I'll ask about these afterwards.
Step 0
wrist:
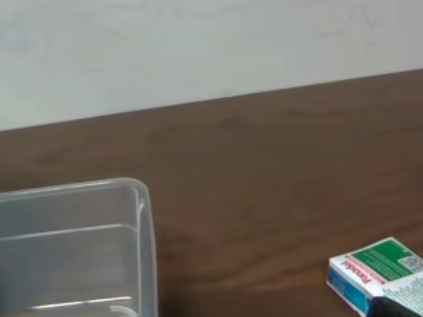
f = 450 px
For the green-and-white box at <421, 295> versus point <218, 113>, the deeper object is point <218, 113>.
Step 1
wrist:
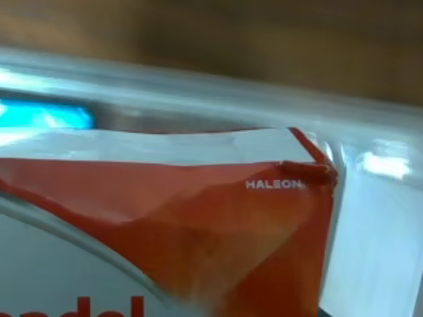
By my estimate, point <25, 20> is 0.19 m from the camera.
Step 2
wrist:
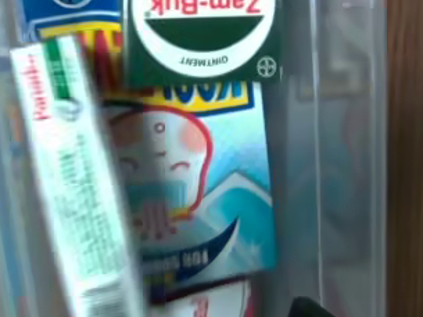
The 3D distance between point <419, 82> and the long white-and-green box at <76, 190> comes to 0.22 m.
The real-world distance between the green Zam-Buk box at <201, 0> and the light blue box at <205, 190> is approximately 0.09 m.
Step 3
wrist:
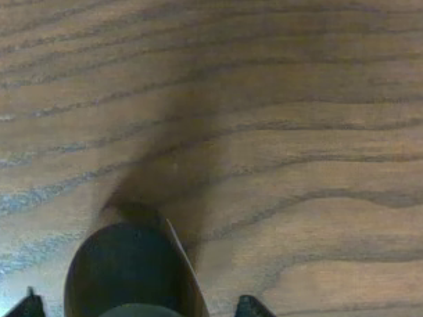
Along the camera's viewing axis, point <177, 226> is 0.17 m out.
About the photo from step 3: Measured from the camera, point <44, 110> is 0.16 m away.
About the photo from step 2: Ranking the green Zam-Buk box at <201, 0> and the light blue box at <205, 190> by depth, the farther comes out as the light blue box.
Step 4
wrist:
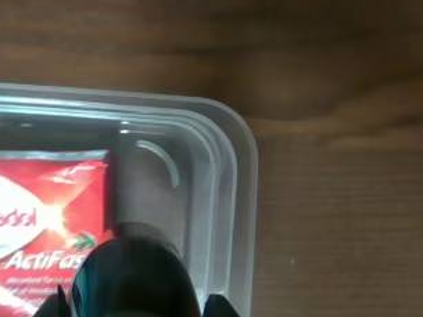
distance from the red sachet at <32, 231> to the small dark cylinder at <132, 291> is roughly 0.13 m
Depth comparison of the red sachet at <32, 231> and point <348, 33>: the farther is point <348, 33>.
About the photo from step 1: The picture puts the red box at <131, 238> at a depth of 0.07 m.
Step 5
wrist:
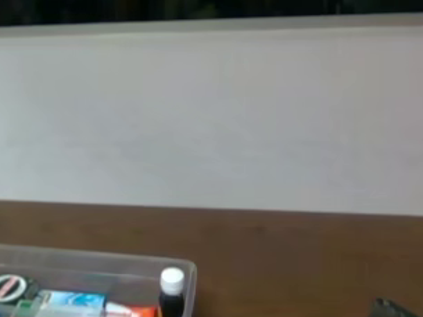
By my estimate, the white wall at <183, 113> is 0.88 m from the camera.
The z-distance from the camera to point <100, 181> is 0.94 m.
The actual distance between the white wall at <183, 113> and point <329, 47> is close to 0.28 m.
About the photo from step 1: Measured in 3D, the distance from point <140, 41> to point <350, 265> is 0.15 m.
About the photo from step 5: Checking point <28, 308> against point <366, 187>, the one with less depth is point <28, 308>.
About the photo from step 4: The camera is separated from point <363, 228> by 0.26 m.
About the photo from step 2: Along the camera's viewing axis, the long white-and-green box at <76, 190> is 0.16 m out.
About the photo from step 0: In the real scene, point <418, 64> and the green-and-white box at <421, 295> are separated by 0.41 m, point to point.
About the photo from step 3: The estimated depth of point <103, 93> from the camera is 0.17 m.
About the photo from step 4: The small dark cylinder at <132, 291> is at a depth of 0.09 m.
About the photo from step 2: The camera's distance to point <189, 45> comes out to 0.19 m.
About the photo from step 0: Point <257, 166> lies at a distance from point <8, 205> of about 0.26 m.
